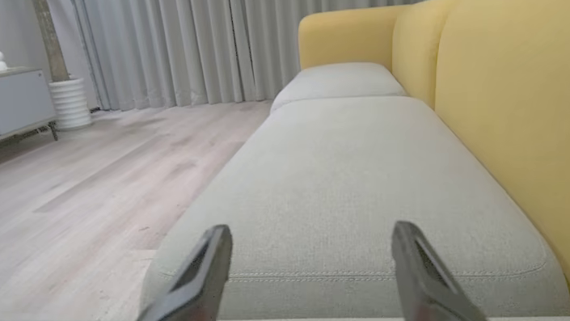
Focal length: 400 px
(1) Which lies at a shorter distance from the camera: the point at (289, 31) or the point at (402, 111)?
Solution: the point at (402, 111)
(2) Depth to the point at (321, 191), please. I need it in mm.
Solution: around 632 mm
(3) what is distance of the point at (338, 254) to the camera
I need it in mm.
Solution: around 491 mm
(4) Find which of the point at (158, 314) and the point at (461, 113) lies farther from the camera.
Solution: the point at (461, 113)
